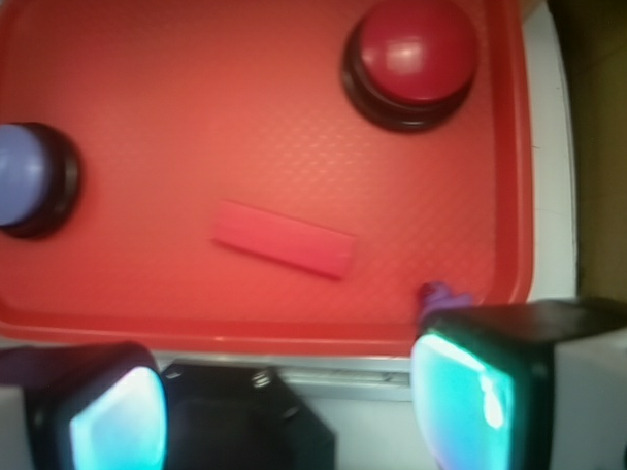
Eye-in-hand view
The z-distance from the camera to point [303, 342] is 218mm.
The camera is separated from point [213, 185] by 233mm.
Looking through the camera, point [433, 134] is about 233mm away.
Point [362, 24] appears at a camera distance of 208mm.
Judging by eye, point [192, 99] is 236mm from the camera.
The z-distance from the camera to point [322, 300] is 230mm.
Relative to the camera, point [230, 305] sits at a depth of 231mm.
